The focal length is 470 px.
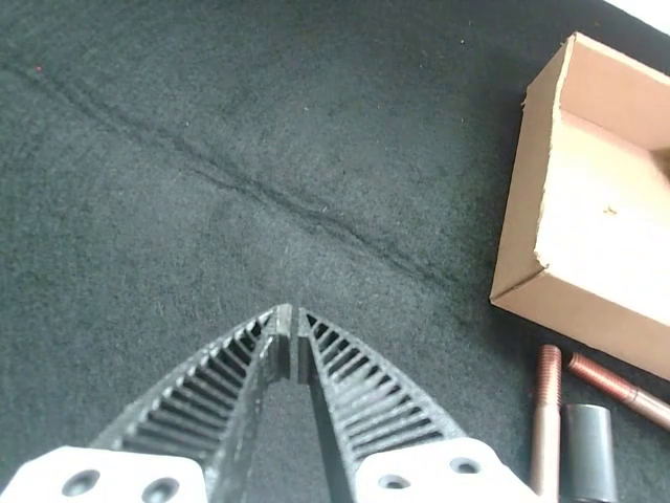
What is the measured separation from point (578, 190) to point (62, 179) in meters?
0.279

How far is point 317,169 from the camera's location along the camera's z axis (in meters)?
0.254

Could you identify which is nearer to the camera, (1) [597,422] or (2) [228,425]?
(2) [228,425]

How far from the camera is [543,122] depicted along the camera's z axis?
260 millimetres

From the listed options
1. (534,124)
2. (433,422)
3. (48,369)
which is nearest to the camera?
(433,422)

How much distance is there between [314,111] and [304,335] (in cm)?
18.6

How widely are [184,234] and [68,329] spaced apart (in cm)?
6.1

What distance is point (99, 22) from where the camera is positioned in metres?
0.275

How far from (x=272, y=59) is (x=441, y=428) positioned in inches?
9.86

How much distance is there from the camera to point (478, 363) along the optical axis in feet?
0.726

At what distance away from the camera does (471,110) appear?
12.02 inches

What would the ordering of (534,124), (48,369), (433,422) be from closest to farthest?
(433,422) < (48,369) < (534,124)

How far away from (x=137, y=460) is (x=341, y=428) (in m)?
0.035

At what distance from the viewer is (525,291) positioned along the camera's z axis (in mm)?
211

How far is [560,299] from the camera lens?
0.205 metres

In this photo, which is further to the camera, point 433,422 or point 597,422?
point 597,422

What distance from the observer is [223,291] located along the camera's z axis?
0.691 ft

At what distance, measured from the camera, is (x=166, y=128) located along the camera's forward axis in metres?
0.247

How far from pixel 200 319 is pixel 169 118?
4.38 inches

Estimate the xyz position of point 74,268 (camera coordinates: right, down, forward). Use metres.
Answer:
(-0.106, 0.011, 0.204)

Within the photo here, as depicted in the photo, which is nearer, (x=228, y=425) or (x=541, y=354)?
(x=228, y=425)

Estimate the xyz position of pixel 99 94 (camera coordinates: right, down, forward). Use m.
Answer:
(-0.118, -0.077, 0.250)

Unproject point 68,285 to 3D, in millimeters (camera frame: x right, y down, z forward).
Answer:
(-107, 18, 200)
